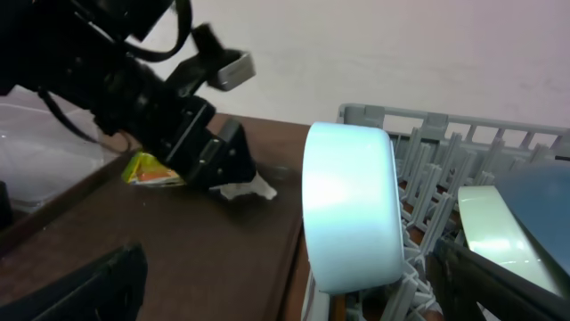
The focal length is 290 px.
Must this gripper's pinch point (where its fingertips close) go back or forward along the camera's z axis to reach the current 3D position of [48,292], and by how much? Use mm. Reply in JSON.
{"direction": "back", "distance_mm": 33}

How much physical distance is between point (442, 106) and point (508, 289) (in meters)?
0.549

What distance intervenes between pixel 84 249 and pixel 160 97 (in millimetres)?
196

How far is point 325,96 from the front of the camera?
0.579m

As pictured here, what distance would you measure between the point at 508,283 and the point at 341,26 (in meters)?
0.524

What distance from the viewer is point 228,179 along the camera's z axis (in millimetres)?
268

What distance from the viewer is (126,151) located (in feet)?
1.605

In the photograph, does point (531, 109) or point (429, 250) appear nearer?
point (429, 250)

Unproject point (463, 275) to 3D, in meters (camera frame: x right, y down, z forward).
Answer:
(0.050, 0.032, 0.078)

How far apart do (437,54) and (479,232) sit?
40.0 cm

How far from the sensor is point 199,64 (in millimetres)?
263

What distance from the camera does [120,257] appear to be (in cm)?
8.2

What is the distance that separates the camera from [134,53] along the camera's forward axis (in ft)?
0.733

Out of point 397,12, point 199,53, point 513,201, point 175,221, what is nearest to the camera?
point 513,201

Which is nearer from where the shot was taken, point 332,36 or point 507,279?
point 507,279

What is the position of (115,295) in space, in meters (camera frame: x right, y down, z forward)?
(-0.047, 0.039, 0.081)

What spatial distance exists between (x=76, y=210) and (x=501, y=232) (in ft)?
1.424

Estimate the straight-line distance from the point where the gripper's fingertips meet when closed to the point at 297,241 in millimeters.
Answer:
239

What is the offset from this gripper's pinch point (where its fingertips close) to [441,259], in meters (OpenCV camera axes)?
(0.050, -0.003, -0.005)

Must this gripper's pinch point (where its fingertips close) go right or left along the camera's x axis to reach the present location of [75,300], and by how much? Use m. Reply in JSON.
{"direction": "left", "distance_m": 0.046}

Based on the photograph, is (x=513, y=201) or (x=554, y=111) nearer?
(x=513, y=201)

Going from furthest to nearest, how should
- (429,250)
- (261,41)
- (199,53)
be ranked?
(261,41) > (429,250) > (199,53)

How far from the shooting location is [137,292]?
0.296ft

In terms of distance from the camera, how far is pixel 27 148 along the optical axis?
47.9cm

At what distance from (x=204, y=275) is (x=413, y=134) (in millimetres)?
354

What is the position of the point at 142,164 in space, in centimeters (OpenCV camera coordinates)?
(-19.9, 0.8, 41.1)

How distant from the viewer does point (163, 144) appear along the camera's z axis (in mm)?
241
